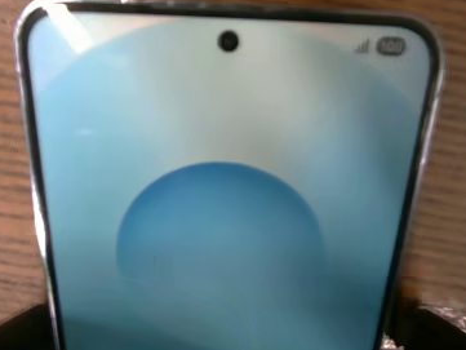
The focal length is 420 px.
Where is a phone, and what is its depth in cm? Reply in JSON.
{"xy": [229, 122], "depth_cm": 7.1}
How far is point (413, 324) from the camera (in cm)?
9.3
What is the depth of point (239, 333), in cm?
8.5
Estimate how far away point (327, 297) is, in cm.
8.3
